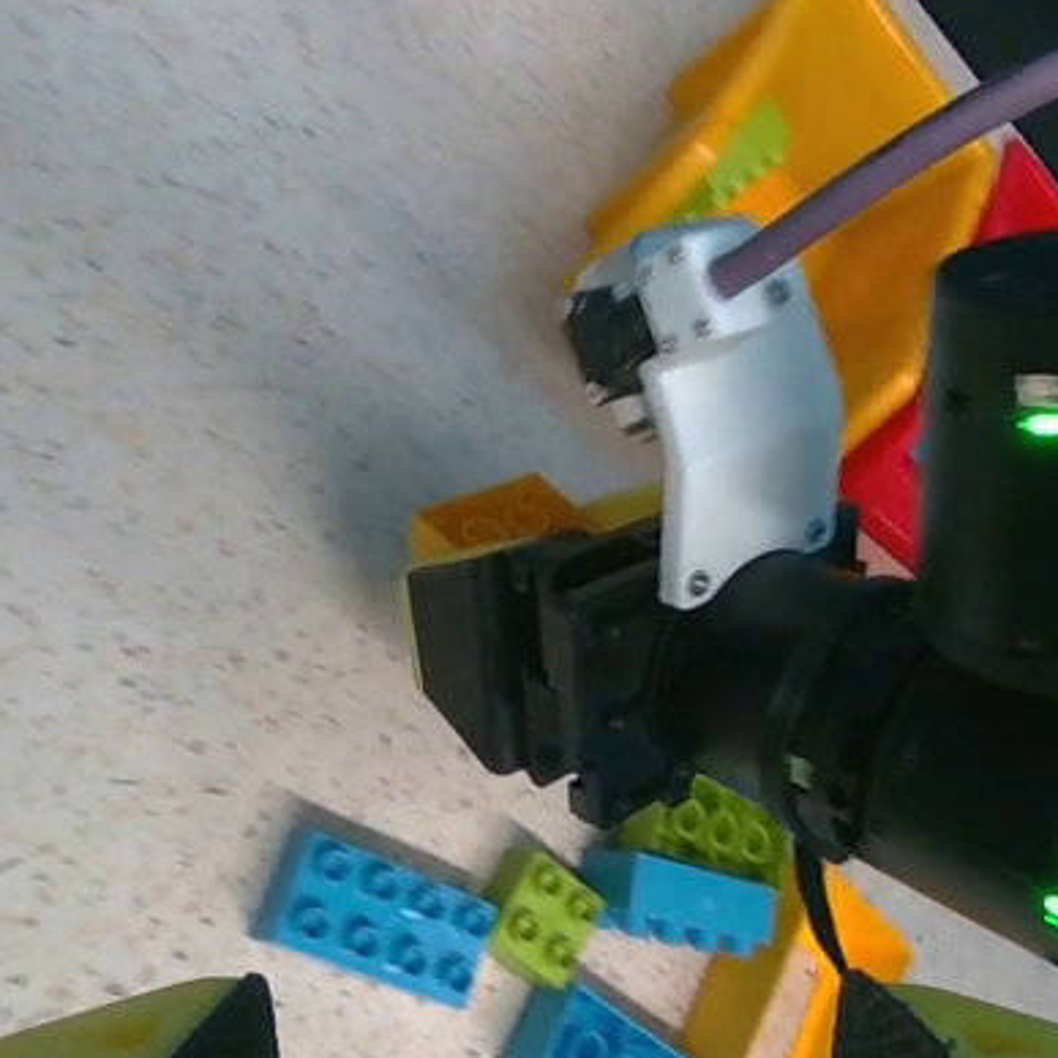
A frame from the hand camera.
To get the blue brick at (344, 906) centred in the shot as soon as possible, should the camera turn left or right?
Left

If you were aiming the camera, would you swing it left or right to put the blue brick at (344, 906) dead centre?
Left

